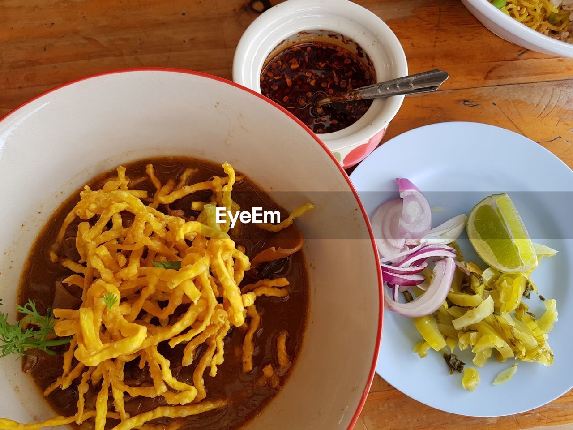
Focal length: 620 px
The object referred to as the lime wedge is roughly 2 in long.
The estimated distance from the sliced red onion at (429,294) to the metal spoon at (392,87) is 4 in.
